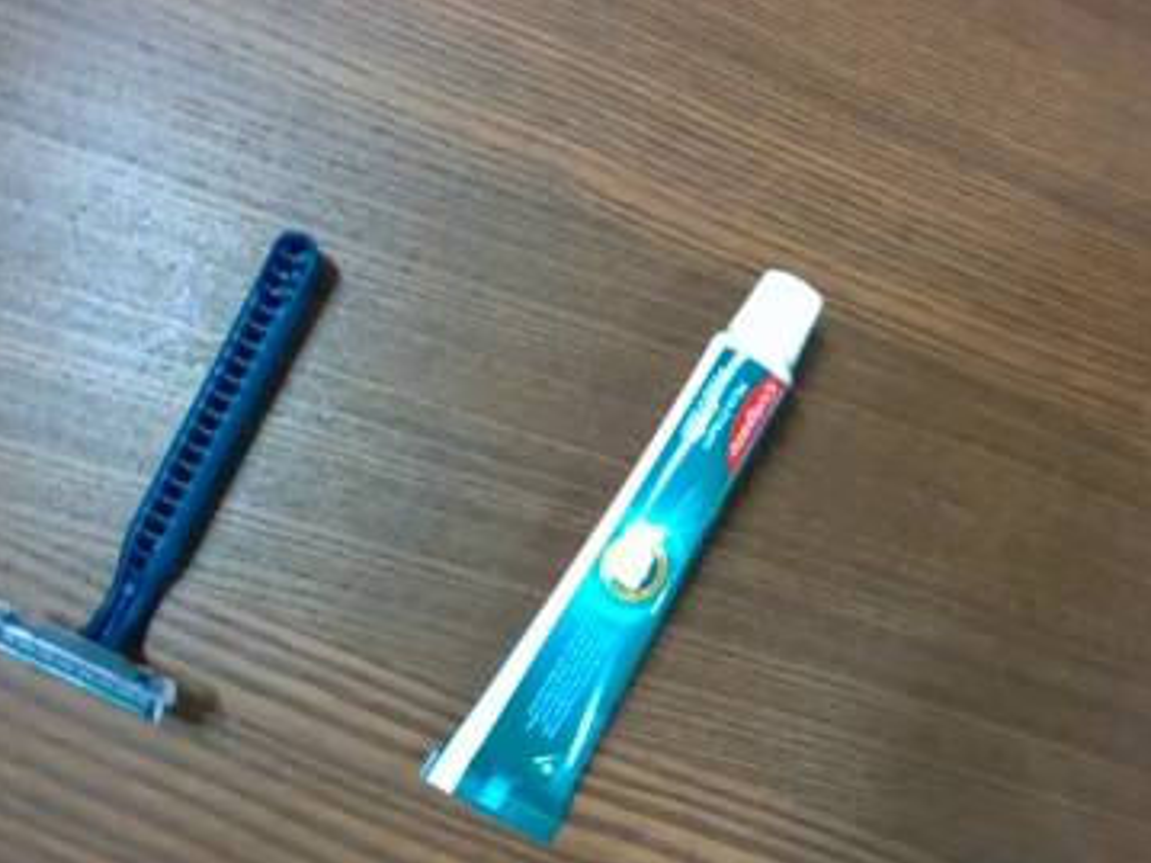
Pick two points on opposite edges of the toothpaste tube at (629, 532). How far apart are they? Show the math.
Physical span ~ 14.0 cm
Opposite edges: (485, 809), (763, 277)
Span in pixels = sqrt((763 - 485)**2 + (809 - 277)**2) = 600 px
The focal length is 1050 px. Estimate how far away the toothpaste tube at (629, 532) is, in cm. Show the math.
Distance from the camera = focal length * physical span / span in pixels = 1050 * 14.0 / 600 = 24.5 cm
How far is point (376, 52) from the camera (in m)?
0.247
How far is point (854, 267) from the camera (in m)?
0.262
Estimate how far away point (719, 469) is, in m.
0.238
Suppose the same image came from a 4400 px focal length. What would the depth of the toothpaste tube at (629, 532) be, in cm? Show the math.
Distance from the camera = focal length * physical span / span in pixels = 4400 * 14.0 / 600 = 102.7 cm
